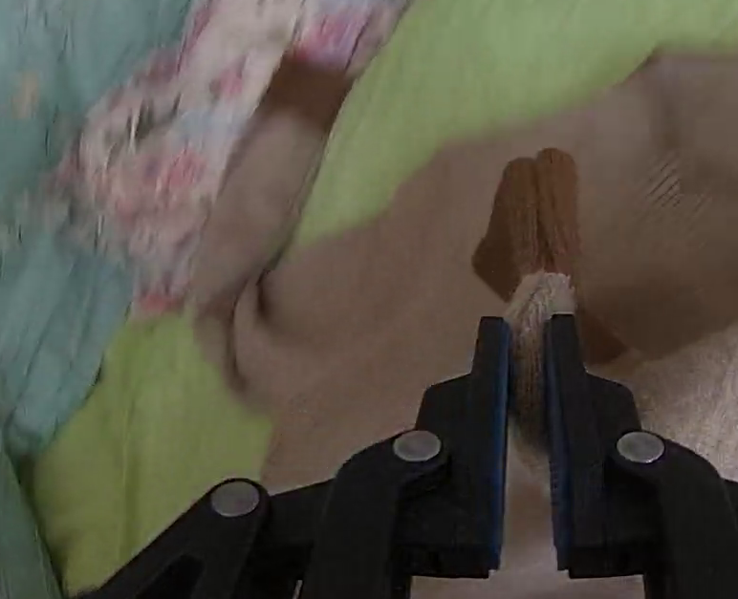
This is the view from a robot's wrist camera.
What's the distance from my viewpoint to the point at (162,143)? (in cm)
56.7
dist the point at (125,173) to the point at (114,499)? (in cm)
32.4
Distance of the point at (114,499) from the lens? (in cm)
51.0
Please determine whether the point at (577,74) is closer to the camera than the point at (79,442). Reply YES or NO.
YES
